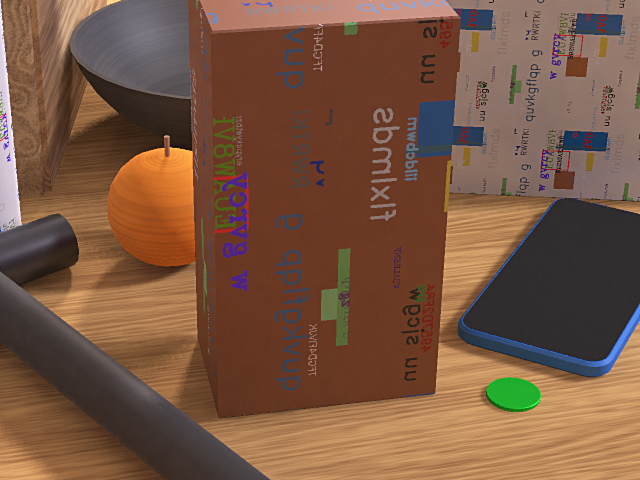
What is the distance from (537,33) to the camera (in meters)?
0.74

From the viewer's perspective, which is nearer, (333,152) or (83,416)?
(333,152)

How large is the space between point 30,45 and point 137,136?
0.401 feet

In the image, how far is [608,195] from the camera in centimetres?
78.0

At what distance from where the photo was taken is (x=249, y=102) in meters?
0.54

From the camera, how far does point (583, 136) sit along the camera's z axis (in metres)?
0.76

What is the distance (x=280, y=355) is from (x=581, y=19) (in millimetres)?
257

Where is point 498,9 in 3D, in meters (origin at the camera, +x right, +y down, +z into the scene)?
(0.090, -0.116, 0.733)

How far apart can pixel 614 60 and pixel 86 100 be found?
0.33 metres

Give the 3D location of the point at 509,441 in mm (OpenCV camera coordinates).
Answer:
(77, 82, 594)

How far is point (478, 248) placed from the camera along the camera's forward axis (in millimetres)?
734

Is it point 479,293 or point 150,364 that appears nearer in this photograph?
point 150,364

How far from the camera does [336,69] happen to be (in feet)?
1.76

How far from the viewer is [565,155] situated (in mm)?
770

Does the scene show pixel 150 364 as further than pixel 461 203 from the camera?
No

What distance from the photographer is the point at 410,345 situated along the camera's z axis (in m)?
0.61

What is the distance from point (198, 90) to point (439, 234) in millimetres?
112
